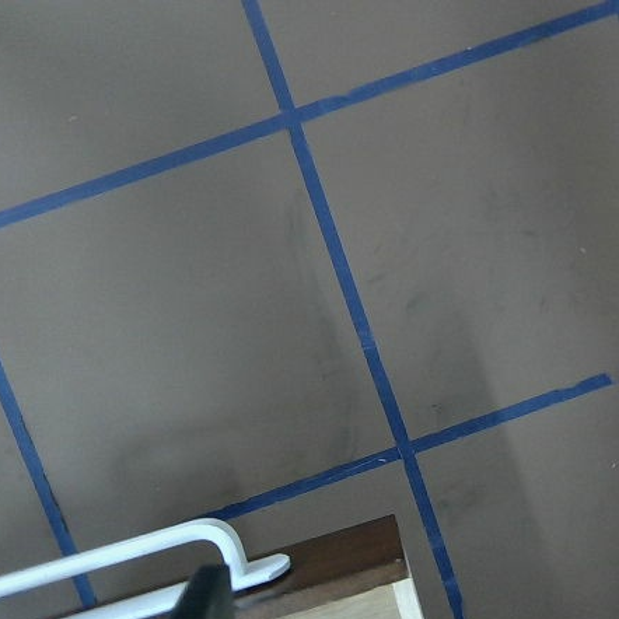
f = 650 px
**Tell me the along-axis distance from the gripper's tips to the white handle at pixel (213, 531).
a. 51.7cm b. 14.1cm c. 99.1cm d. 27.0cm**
b

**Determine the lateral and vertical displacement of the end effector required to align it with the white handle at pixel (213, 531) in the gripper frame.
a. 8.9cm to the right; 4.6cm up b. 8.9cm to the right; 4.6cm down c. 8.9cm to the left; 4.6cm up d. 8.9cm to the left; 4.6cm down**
d

